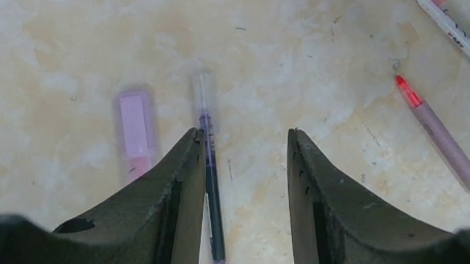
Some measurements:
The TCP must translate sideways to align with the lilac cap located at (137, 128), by 7.3 centimeters left.
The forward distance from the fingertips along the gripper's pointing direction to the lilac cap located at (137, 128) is 8.9 centimeters.
